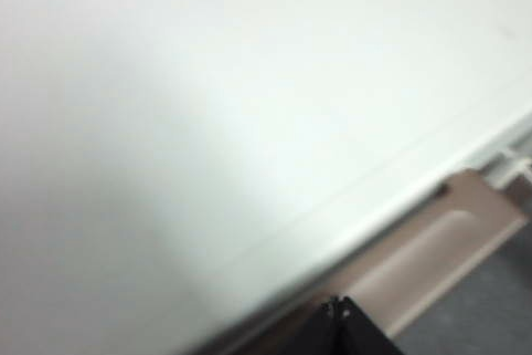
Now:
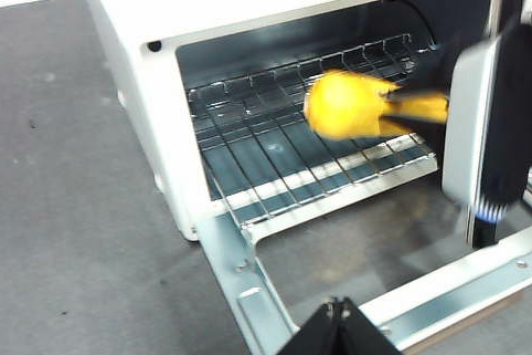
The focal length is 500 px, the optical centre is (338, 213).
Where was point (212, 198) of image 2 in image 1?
out of view
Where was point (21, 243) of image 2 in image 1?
out of view
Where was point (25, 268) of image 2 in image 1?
out of view
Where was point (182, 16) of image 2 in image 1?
out of view
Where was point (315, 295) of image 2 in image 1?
out of view
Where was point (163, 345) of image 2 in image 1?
out of view
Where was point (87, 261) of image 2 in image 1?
out of view
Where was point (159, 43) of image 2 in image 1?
out of view
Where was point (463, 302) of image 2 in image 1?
out of view
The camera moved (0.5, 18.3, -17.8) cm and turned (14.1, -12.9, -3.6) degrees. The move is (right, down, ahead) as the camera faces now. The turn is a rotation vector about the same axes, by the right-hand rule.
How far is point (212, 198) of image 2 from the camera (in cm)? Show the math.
Same point in image 1: out of view, so can't triangulate
Depth ~ 38.8 cm
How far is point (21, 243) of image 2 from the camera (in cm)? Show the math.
Same point in image 1: out of view, so can't triangulate
Depth ~ 42.1 cm
